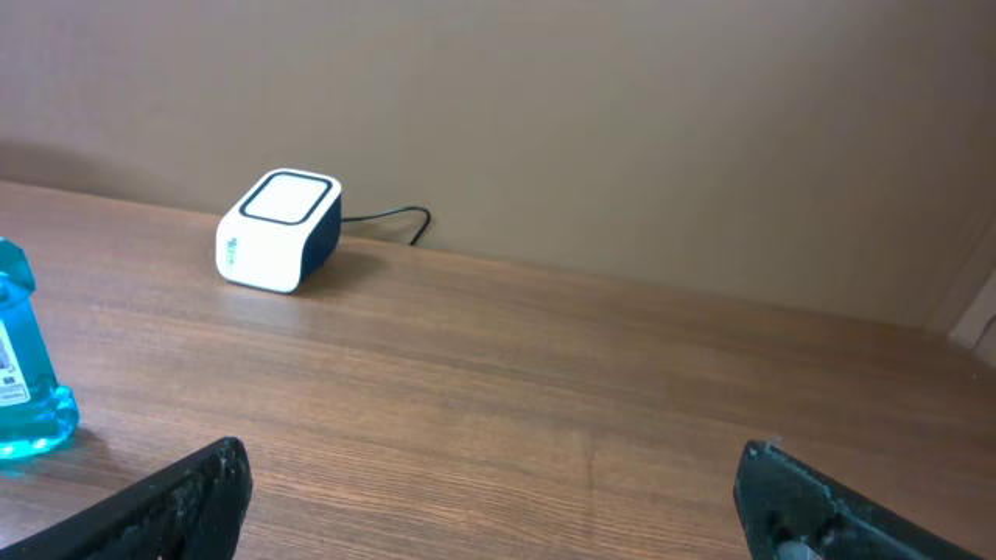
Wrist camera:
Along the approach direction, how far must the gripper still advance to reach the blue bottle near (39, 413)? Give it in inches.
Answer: approx. 6.1 in
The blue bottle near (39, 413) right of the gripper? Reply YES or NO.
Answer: NO
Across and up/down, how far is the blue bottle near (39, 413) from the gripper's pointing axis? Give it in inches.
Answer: 10.2 in left / 4.6 in down
